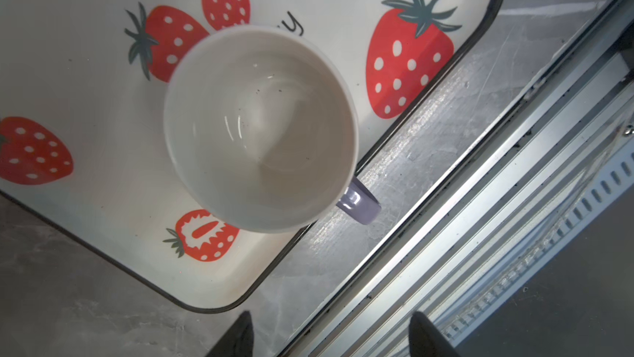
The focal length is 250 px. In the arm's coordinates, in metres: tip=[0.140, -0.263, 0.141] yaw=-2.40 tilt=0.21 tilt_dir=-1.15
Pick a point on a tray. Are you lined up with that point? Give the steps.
Tray: pixel (64, 45)
Where the gripper would land: (320, 205)
Error right in the picture ≈ -0.174 m
Error up in the picture ≈ 0.115 m
Picture right, in the arm's axes = (cos(yaw), sin(yaw)) = (cos(-2.40), sin(-2.40)) = (-0.737, -0.675)
Picture up, in the arm's axes = (-sin(yaw), cos(yaw)) = (0.675, -0.737)
Move = error right * picture right + error up * picture up = -0.174 * (-0.737, -0.675) + 0.115 * (0.675, -0.737) = (0.206, 0.033) m
Target = tip + move = (0.140, -0.263) + (0.206, 0.033) = (0.346, -0.230) m
Distance to move = sqrt(0.206^2 + 0.033^2) = 0.209 m
Lined up (within 0.02 m)? 0.209 >= 0.02, so no
